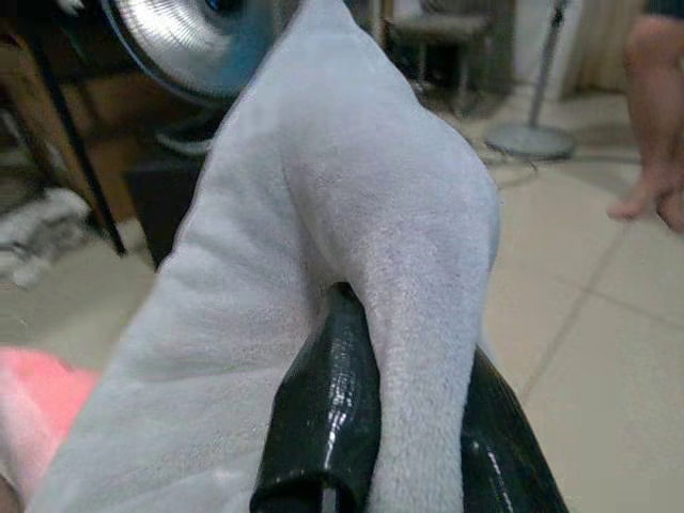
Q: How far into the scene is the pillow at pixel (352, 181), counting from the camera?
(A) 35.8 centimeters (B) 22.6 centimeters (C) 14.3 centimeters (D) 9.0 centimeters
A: D
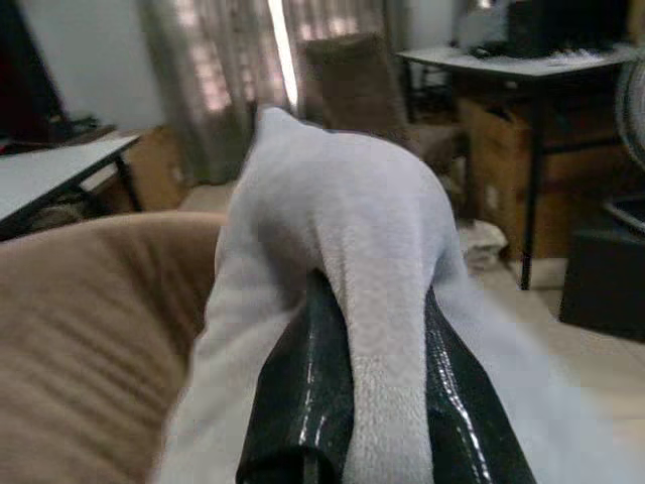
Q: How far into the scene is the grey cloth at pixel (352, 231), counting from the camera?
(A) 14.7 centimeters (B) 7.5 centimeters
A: B
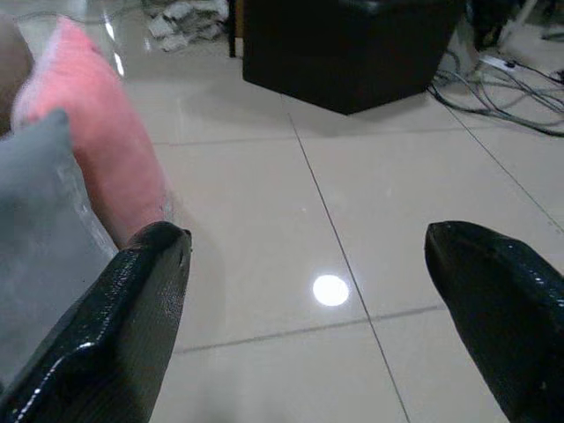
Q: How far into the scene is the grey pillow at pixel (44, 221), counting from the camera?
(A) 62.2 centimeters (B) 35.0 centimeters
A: B
